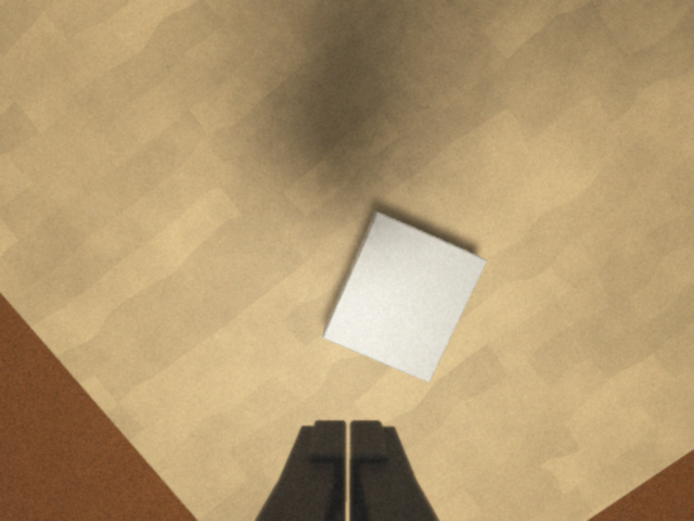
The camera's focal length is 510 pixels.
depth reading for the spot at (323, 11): 27.5 cm
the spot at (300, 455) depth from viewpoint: 10.0 cm
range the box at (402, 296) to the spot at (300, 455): 17.9 cm
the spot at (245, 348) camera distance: 30.0 cm
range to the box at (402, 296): 27.3 cm
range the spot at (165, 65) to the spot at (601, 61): 23.6 cm
